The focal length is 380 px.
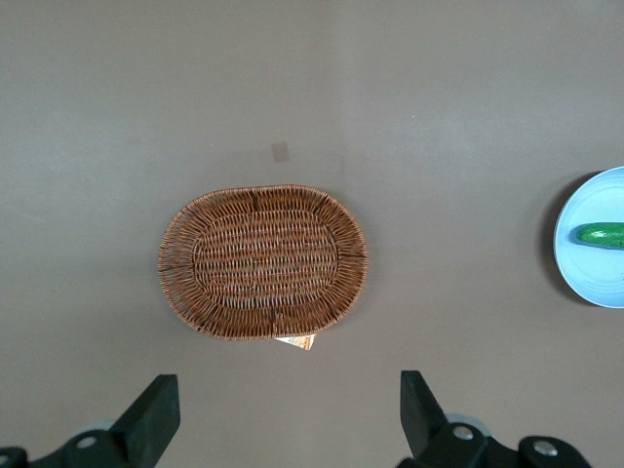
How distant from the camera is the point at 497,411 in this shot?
0.623m

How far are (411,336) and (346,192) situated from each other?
25.3 centimetres

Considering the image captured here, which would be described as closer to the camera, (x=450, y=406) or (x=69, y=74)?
(x=69, y=74)

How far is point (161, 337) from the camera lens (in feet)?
1.936

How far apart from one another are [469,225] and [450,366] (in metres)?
0.229

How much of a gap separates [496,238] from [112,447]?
598 millimetres

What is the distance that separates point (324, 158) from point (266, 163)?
0.086m

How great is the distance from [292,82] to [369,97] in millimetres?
115

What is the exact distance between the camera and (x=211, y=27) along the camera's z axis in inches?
21.13

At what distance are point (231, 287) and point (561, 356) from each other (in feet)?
1.783

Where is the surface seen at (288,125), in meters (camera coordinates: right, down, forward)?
(-0.039, -0.168, 0.557)

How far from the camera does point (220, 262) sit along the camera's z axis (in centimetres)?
57.3

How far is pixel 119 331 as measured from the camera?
587mm

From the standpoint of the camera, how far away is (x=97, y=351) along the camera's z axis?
588mm

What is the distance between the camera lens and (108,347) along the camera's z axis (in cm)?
58.8

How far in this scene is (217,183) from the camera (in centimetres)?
56.6

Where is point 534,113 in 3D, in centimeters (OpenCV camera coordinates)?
(33.1, -18.9, 56.5)

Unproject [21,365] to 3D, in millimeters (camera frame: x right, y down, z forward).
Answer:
(-458, 197, 588)

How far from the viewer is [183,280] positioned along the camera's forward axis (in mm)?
562

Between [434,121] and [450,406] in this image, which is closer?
[434,121]
